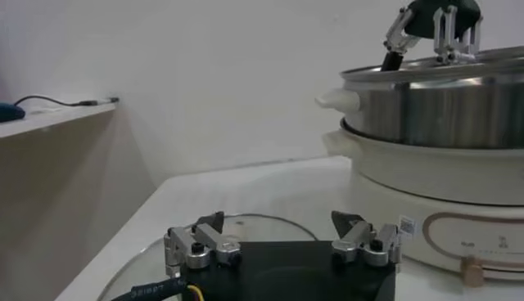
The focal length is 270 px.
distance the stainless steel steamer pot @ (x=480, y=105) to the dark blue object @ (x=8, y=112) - 65.9 centimeters
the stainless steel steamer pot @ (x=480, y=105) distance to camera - 22.0 centimeters
